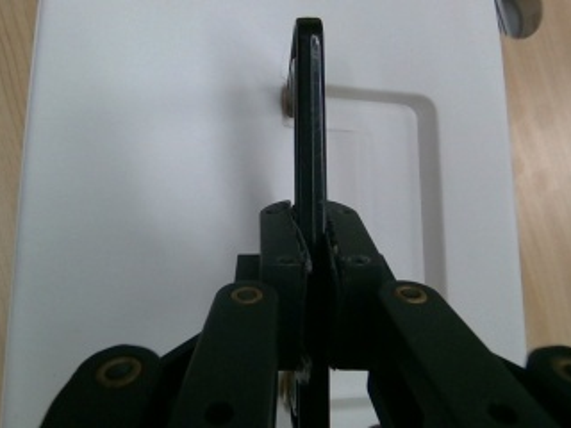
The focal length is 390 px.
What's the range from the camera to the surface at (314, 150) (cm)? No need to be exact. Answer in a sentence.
Relative to the camera, the surface at (314, 150) sits at a depth of 10 cm.
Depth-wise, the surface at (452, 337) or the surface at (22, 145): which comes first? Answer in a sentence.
When the surface at (452, 337) and the surface at (22, 145) are compared by distance to the camera, the closer is the surface at (452, 337).
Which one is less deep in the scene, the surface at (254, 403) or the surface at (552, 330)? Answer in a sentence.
Of the surface at (254, 403) and the surface at (552, 330), nearest the camera position is the surface at (254, 403).
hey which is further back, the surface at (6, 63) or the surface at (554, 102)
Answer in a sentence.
For the surface at (6, 63) versus the surface at (554, 102), the deeper object is the surface at (554, 102).
